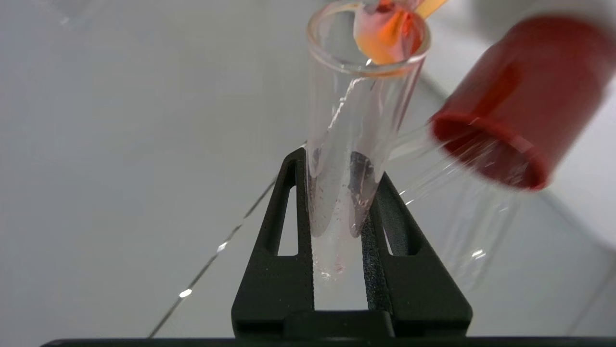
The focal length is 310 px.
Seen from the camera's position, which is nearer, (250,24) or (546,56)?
(546,56)

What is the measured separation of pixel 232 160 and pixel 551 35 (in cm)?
27.5

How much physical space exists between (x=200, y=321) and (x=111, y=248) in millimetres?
121

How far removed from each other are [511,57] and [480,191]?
0.223m

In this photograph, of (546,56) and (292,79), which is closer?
(546,56)

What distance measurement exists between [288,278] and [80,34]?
0.343 metres

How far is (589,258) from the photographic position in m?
0.399

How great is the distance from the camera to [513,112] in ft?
0.568

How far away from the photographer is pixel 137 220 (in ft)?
1.045

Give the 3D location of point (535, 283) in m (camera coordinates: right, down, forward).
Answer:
(0.293, 0.143, 0.390)

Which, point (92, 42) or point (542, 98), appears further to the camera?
point (92, 42)

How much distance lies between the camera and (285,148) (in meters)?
0.335

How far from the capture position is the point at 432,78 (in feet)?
1.127

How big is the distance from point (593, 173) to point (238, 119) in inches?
14.59

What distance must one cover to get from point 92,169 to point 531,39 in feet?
1.247

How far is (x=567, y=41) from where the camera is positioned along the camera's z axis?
18.1cm

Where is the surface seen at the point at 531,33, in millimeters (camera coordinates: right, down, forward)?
(141, -86, 192)

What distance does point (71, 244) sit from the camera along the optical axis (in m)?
0.311

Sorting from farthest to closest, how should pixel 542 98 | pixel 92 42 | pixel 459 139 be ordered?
pixel 92 42 → pixel 459 139 → pixel 542 98

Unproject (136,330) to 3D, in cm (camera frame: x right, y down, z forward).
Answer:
(-18.0, 16.9, 32.8)

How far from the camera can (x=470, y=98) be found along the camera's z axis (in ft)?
0.624

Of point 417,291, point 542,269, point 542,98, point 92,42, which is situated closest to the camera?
point 417,291

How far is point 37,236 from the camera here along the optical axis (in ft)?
1.005
